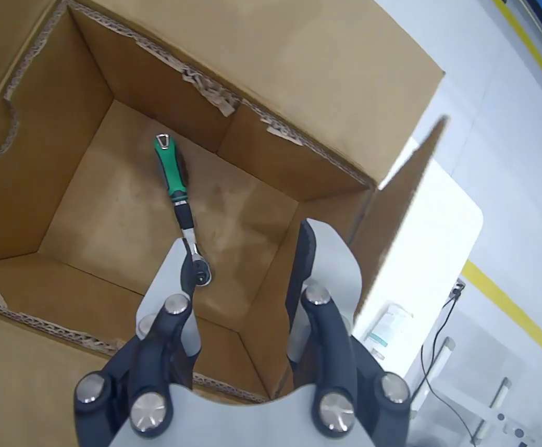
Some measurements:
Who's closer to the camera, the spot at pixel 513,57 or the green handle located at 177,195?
Looks like the green handle located at 177,195.

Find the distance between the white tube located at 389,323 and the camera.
Somewhere near 43.0 centimeters.

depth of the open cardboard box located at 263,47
About 20.9 centimeters from the camera.

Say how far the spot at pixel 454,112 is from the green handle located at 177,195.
Looks like 163.7 centimeters.

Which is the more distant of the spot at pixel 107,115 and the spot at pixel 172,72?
The spot at pixel 107,115 is more distant.

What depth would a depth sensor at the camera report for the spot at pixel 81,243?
Depth: 30.5 centimeters.

